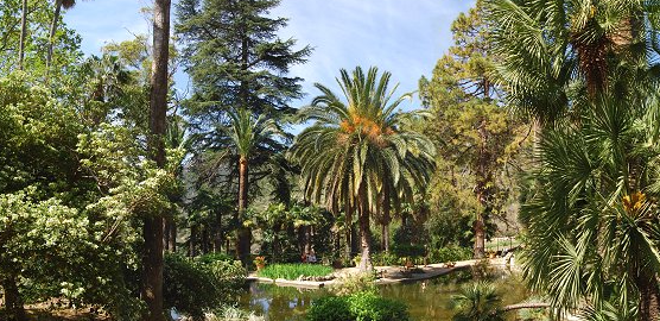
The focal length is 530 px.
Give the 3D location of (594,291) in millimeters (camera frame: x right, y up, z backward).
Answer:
(3788, -1889, -7920)

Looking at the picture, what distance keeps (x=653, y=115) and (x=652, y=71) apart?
6.37ft

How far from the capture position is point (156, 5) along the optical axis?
11289mm

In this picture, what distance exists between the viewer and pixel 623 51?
9319 millimetres

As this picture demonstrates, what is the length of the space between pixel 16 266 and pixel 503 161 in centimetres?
2667

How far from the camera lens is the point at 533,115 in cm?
984

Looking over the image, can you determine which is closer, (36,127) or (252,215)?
(36,127)

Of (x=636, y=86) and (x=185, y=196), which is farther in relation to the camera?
(x=185, y=196)

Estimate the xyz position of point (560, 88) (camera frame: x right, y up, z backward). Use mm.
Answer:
(4035, 1258, -9632)

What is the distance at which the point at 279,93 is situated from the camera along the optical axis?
128 feet

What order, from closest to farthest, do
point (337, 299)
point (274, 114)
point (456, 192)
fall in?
point (337, 299)
point (456, 192)
point (274, 114)

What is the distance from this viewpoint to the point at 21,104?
930 cm

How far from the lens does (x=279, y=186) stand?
38937 millimetres

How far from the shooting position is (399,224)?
48142 mm

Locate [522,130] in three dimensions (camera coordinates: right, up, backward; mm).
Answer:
(10619, 1668, -30227)

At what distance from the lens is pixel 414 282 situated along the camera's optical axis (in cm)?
2680

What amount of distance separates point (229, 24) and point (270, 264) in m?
19.1

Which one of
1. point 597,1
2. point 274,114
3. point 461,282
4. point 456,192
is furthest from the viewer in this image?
point 274,114

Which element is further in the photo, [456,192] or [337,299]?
[456,192]

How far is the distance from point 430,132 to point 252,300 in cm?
1586

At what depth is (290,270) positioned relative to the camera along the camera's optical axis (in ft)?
92.1

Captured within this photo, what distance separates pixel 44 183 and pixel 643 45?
35.7 feet

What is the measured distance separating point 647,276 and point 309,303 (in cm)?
1478
